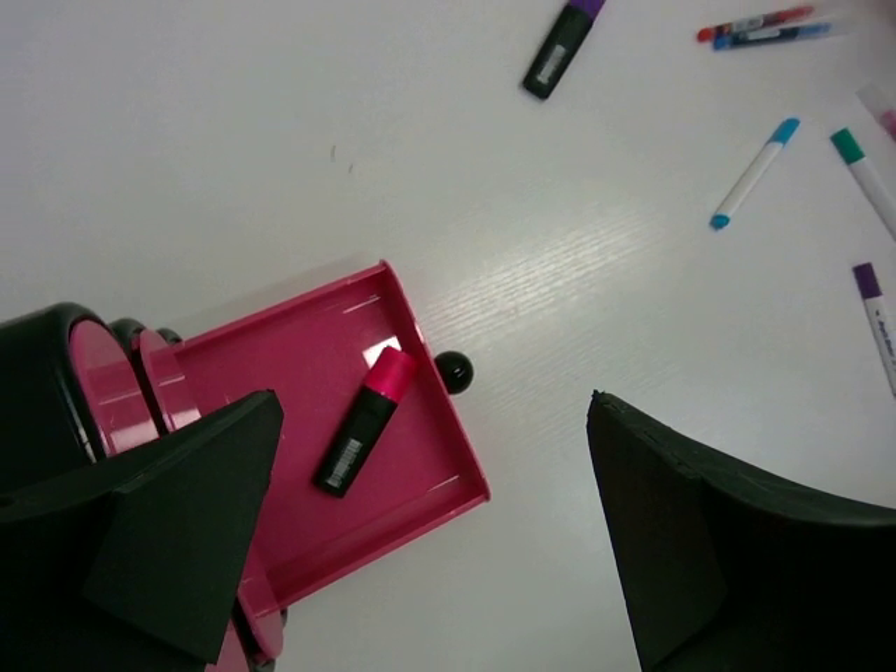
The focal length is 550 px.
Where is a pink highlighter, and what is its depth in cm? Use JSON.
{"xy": [389, 377], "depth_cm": 37.0}
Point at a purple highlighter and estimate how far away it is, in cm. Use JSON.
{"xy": [570, 28], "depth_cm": 42.5}
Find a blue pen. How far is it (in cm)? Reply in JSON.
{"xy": [809, 31], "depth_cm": 47.7}
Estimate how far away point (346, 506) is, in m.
0.37
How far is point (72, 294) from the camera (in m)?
0.36
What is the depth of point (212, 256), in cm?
37.7
